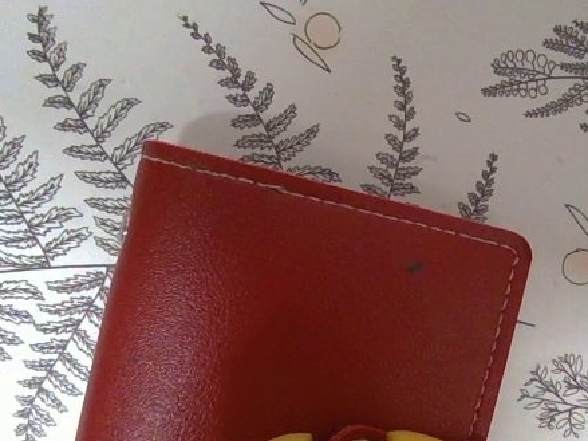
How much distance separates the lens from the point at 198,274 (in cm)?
8.6

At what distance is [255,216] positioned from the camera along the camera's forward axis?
0.282 ft

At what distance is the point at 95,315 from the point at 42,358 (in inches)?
0.57

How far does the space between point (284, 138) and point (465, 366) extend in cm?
5.7

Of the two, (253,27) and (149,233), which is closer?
(149,233)

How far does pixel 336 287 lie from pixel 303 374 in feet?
0.051

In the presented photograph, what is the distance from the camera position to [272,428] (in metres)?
0.086

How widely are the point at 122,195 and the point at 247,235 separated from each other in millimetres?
37

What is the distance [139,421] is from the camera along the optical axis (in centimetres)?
8.7

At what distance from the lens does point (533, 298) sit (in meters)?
0.107

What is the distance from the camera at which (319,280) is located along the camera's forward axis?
0.086 m

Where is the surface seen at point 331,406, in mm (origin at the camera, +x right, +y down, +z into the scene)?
(6, 31, 86)

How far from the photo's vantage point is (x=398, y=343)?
0.282ft

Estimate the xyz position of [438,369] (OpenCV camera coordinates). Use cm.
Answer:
(2.5, 2.5, 8.6)

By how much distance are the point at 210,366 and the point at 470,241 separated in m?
0.048

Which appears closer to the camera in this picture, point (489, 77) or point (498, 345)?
point (498, 345)

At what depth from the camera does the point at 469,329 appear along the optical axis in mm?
86

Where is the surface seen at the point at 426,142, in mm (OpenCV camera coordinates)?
(28, -16, 108)

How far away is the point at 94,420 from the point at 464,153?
0.281 ft

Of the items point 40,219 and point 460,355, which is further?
point 40,219

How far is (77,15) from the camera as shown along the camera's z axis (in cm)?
11.1
